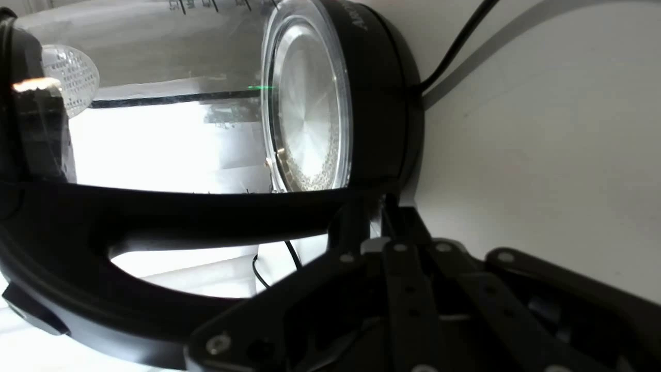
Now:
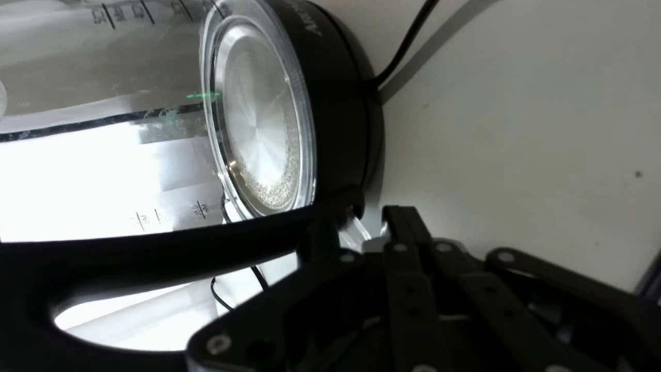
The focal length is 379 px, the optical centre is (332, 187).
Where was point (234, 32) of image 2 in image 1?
[293, 30]
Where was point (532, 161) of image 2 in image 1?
[563, 181]
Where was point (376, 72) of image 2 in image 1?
[421, 78]
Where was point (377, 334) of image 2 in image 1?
on the gripper
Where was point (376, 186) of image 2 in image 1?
[411, 186]
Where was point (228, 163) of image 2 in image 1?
[277, 150]
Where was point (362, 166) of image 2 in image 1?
[398, 167]
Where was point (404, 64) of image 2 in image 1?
[449, 72]
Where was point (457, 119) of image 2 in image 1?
[494, 131]
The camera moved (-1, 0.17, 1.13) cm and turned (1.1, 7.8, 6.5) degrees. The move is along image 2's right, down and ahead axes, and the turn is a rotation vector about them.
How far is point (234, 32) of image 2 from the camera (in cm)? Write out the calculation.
Same point in image 1: (293, 30)
Lens distortion: small
With the camera's turn undone = (293, 30) rotated by (-1.1, -7.8, -6.5) degrees = (223, 43)
Disparity in x = 223 − 234 = -11 px
Pixels from centre = 223 − 332 = -109 px
Depth = (focal length × move right − pixels from centre × move ahead) ÷ disparity = (379 × (-1) − (-109) × 1.13) ÷ (-11) = (-379 − (-123.17)) ÷ (-11) = -255.83 ÷ (-11) = 23.3 cm
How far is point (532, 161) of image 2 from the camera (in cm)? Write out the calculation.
Same point in image 1: (563, 181)
Lens distortion: small
With the camera's turn undone = (563, 181) rotated by (-1.1, -7.8, -6.5) degrees = (496, 167)
Disparity in x = 496 − 532 = -36 px
Pixels from centre = 496 − 332 = 164 px
Depth = (focal length × move right − pixels from centre × move ahead) ÷ disparity = (379 × (-1) − 164 × 1.13) ÷ (-36) = (-379 − 185.32) ÷ (-36) = -564.32 ÷ (-36) = 15.7 cm
